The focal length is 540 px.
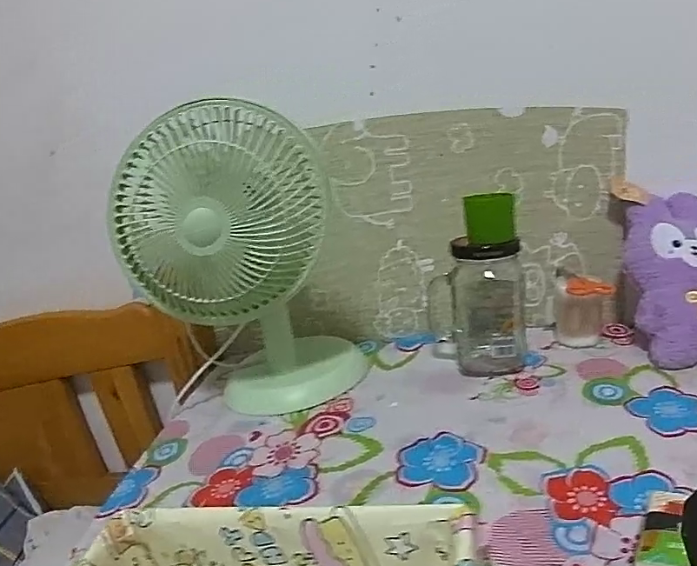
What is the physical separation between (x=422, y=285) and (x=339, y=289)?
106mm

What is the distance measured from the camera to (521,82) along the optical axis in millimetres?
581

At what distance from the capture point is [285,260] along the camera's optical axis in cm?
47.7

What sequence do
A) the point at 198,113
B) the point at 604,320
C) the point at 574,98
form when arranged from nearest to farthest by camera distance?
the point at 198,113 → the point at 574,98 → the point at 604,320

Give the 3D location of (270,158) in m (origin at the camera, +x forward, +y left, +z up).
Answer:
(0.445, 0.069, 0.106)

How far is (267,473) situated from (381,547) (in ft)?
0.79

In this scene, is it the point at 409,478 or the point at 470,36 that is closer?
the point at 409,478

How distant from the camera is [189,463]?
1.565 ft

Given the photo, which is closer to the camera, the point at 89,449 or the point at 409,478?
the point at 409,478

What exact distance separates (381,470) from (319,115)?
0.43 meters

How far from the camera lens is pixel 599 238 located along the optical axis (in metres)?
0.61

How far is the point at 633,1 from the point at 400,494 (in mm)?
605

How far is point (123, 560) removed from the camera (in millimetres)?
239

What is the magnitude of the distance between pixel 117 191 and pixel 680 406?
555 millimetres

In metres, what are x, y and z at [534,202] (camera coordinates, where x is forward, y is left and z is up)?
(0.614, -0.215, 0.104)

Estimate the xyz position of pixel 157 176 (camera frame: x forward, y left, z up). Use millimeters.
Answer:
(450, 171, 101)

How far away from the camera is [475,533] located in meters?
0.19

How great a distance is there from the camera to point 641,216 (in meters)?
0.55

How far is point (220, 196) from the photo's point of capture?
1.459 feet

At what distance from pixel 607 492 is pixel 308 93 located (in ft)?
1.79

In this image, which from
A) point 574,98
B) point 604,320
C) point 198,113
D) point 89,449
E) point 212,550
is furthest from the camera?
point 89,449

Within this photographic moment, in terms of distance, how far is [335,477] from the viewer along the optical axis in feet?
1.35

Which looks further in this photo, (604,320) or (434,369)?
(604,320)
